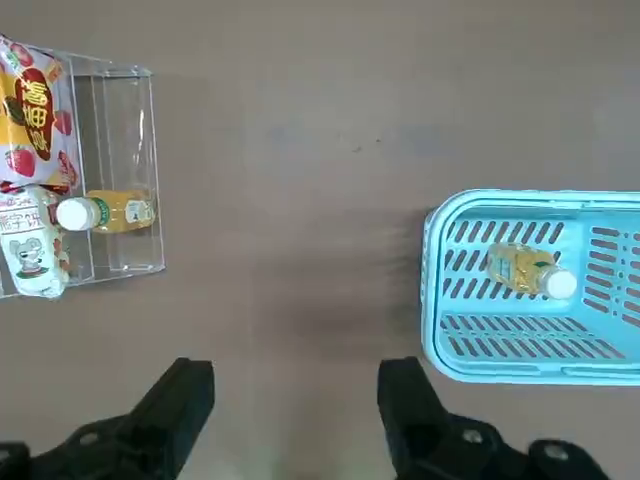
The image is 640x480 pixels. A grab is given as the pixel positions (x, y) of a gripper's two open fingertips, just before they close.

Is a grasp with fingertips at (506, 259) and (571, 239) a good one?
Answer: No

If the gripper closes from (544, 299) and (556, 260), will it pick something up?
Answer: Yes

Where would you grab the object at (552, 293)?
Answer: [[534, 300], [558, 257]]

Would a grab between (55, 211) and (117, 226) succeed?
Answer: Yes

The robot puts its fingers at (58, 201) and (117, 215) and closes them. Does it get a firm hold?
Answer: Yes

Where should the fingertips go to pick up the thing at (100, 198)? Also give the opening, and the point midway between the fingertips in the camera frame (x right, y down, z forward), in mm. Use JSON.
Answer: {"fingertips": [[87, 188], [98, 235]], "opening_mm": 62, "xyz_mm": [-295, -41, 493]}

